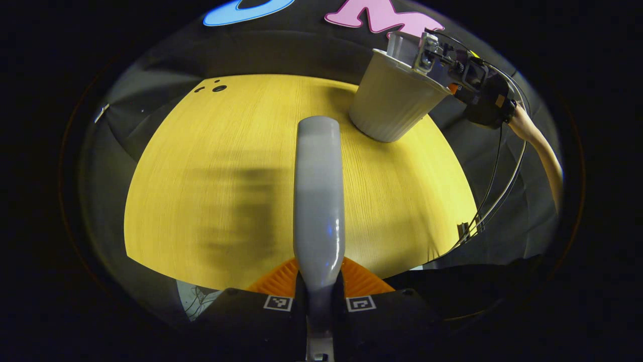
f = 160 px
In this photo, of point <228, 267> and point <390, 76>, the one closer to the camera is point <228, 267>.
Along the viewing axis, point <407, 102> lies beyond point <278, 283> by 16.5 centimeters.
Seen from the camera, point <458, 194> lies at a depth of 38.2 centimeters.
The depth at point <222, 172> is 25.6 centimeters.
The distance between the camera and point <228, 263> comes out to 19.3 centimeters.
